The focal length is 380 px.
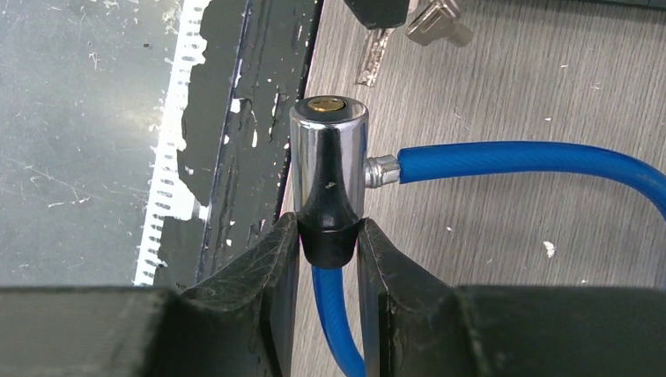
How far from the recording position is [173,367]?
0.041 m

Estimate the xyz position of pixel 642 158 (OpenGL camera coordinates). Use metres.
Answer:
(0.186, 0.018, -0.225)

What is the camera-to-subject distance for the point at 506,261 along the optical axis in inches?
9.85

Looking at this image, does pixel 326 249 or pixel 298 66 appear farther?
pixel 298 66

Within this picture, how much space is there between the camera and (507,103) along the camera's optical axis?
24.9 cm

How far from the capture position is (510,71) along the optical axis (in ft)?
0.816

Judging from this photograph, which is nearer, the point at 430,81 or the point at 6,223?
the point at 430,81

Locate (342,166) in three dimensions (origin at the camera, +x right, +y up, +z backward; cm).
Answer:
(0.3, 0.7, -11.5)

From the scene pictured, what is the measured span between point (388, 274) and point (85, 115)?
392mm

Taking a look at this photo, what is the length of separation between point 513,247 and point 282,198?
0.172 metres

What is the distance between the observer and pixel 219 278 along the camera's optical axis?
0.285 feet

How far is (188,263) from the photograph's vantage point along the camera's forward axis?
0.332 m

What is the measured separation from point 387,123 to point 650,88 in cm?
16.1

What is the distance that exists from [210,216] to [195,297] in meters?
0.263

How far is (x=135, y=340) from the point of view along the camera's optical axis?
0.033m

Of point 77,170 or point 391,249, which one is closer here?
point 391,249

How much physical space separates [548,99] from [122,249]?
372 mm

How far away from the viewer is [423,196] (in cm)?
26.8

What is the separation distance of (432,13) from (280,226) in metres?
0.084

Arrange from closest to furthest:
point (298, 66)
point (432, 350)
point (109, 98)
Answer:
point (432, 350), point (298, 66), point (109, 98)

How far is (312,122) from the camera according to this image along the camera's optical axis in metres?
0.110

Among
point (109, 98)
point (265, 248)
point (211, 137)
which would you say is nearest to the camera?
point (265, 248)

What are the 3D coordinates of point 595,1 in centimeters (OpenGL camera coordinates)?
(15.3, 10.9, -21.7)
